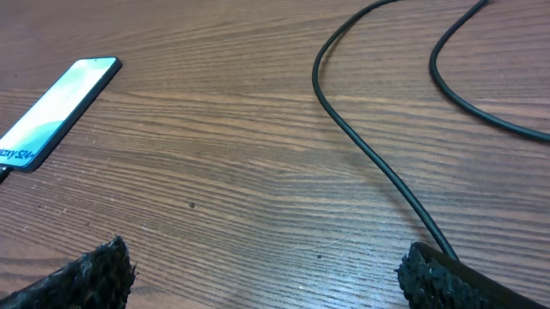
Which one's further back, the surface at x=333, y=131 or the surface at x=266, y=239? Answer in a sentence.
The farther one is the surface at x=333, y=131.
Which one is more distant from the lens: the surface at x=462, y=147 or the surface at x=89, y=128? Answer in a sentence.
The surface at x=89, y=128 is deeper.
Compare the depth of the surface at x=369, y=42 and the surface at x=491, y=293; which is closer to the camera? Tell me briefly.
The surface at x=491, y=293, it seems.
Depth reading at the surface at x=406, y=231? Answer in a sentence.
Its depth is about 15.0 cm.
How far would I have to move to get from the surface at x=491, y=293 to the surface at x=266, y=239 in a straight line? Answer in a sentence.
The distance is about 11.9 cm.
